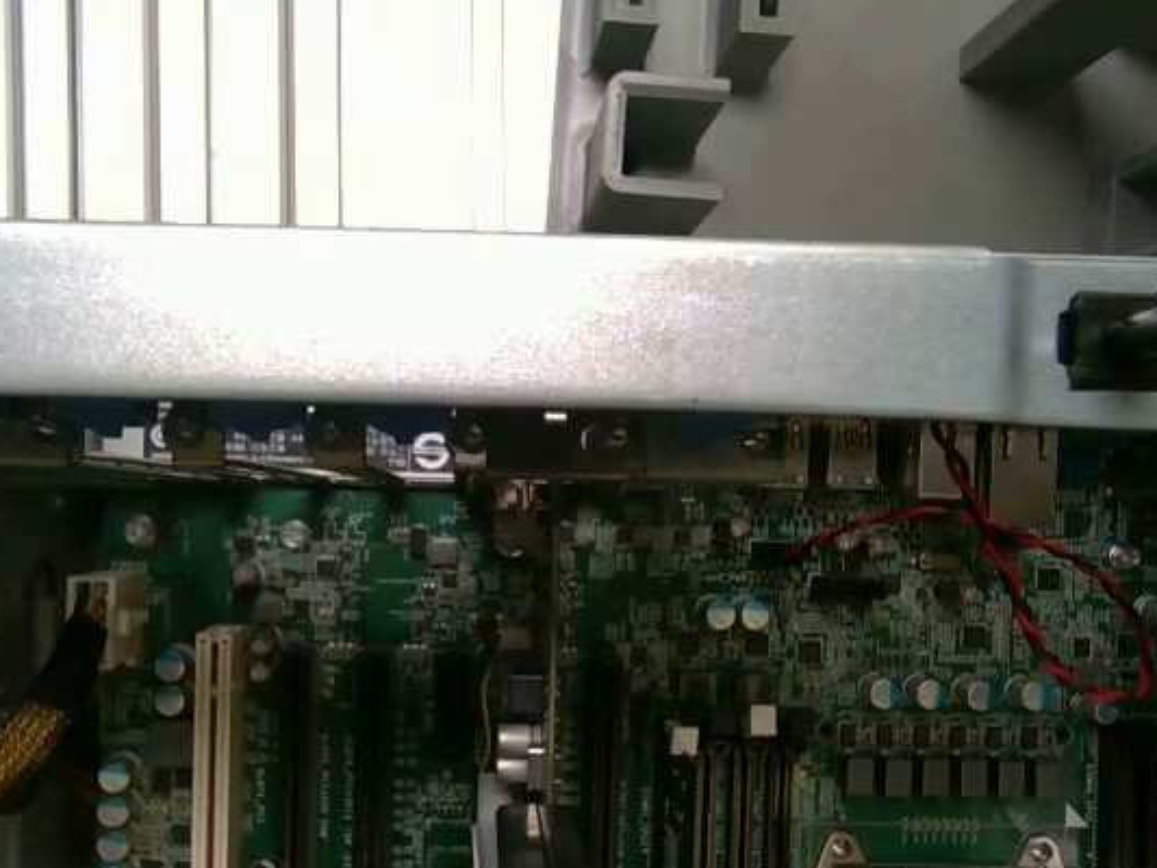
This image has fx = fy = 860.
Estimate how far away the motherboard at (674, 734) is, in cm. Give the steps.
True size ≈ 27.4 cm
Edges: (101, 709), (1098, 754)
Size in the image = √((1098 − 101)² + (754 − 709)²) = 998 px
Distance from the camera = focal length × true size / size in the image = 860 × 27.4 / 998 = 23.6 cm
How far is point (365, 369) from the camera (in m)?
0.082
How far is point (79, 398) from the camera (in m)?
0.083
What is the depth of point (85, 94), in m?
0.245
